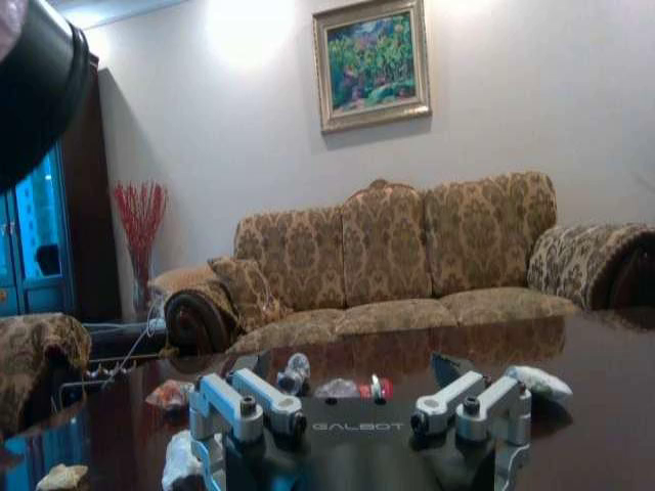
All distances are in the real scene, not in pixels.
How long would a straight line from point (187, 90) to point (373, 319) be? It comes to 205.1 cm.
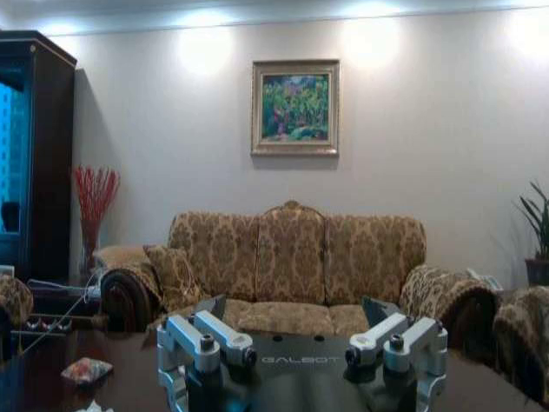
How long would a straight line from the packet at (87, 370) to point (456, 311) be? It comes to 161.5 cm.
